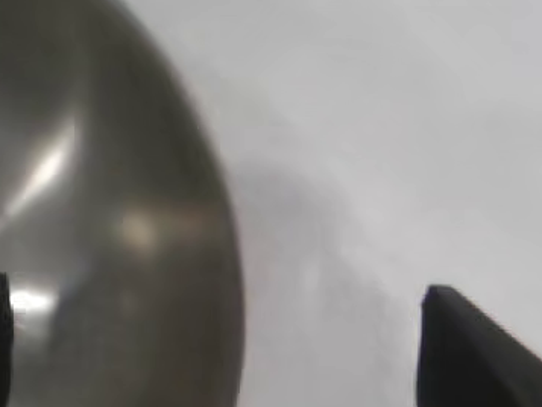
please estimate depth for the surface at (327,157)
9.8 in
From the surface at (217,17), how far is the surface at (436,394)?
6.5 in
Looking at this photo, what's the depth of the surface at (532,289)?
9.8 in
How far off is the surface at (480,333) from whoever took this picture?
4.2 in
